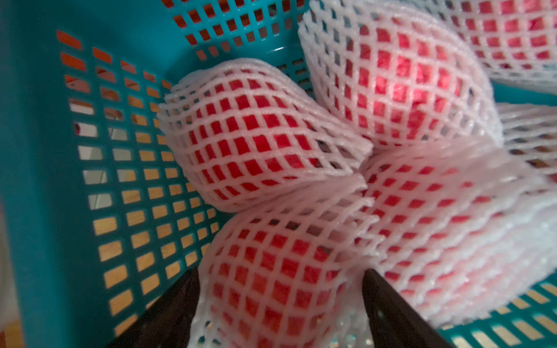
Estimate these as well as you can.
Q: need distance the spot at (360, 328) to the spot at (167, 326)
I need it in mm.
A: approximately 84 millimetres
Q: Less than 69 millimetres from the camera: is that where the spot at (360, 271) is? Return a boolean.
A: false
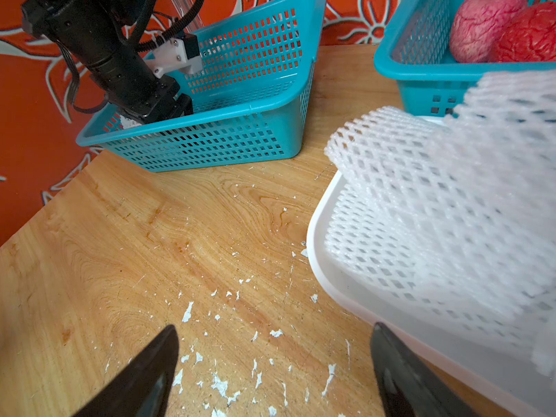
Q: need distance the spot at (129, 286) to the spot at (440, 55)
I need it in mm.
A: approximately 486 millimetres
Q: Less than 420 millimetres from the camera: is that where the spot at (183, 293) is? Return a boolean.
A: true
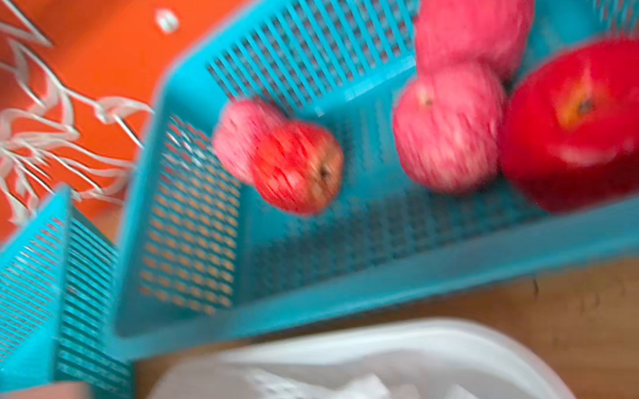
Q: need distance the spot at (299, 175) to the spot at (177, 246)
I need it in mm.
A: approximately 113 millimetres
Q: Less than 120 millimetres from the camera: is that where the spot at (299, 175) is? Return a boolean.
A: false
